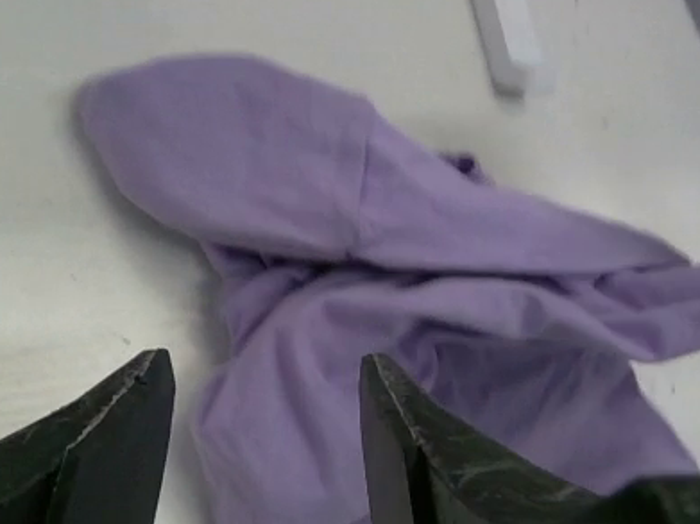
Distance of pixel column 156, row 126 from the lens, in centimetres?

28.3 centimeters

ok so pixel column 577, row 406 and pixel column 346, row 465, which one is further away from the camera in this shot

pixel column 577, row 406

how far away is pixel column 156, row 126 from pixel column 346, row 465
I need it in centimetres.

15.5 centimeters

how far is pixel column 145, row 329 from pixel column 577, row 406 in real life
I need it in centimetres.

21.1 centimeters

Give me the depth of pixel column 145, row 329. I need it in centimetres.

28.9 centimeters

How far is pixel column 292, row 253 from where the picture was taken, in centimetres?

28.7 centimeters

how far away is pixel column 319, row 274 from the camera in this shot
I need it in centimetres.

29.6 centimeters

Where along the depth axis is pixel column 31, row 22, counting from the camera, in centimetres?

30.5 centimeters

